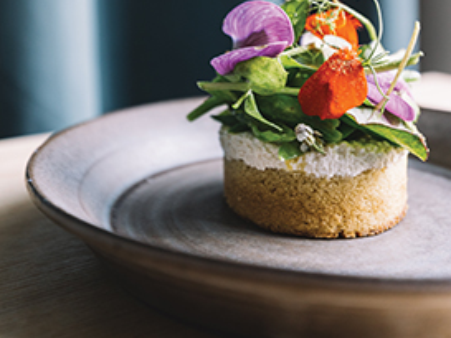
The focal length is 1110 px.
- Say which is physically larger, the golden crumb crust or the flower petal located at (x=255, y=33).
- The golden crumb crust is physically larger.
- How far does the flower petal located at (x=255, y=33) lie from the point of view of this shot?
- Looks like 409 mm.
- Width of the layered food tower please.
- I'd put it at 87 mm.
